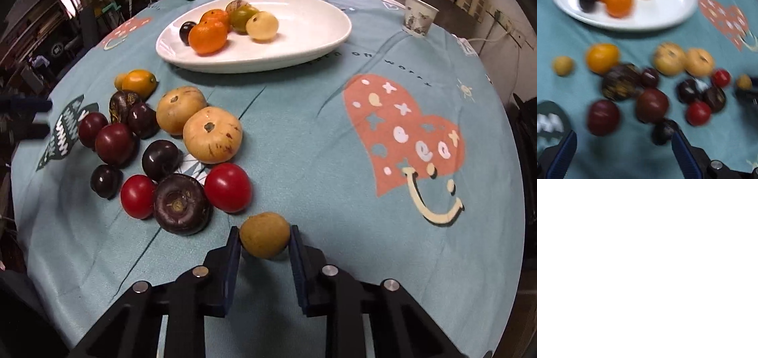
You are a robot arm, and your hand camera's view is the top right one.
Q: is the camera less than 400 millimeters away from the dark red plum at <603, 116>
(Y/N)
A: Y
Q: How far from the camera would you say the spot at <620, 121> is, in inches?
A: 6.7 inches
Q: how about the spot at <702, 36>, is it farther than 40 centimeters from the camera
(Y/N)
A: N
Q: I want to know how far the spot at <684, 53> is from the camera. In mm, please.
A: 217 millimeters
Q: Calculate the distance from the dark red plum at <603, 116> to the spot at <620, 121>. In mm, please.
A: 21 millimeters
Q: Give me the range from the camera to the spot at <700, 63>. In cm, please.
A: 21.6 centimeters
